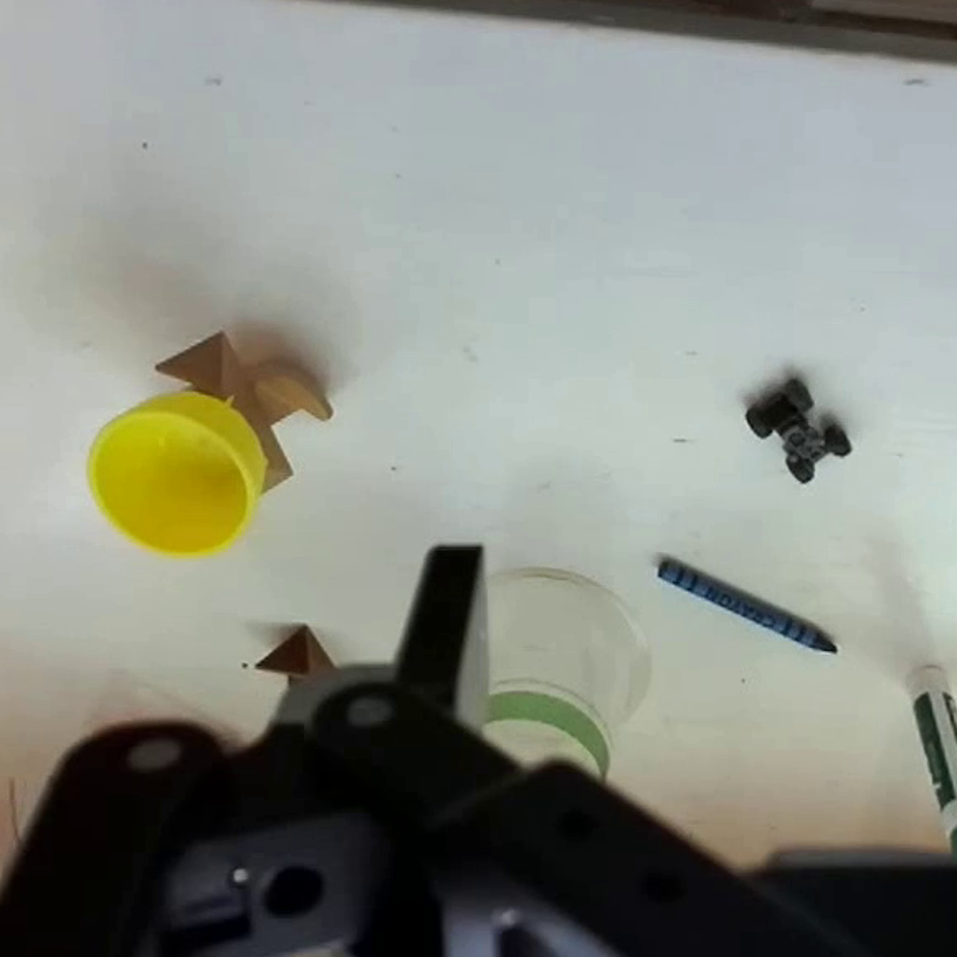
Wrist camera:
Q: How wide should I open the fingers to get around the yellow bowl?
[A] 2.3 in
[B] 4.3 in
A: A
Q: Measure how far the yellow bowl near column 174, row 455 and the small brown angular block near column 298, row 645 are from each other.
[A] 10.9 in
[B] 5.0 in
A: B
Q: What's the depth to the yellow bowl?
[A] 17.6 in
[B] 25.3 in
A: A
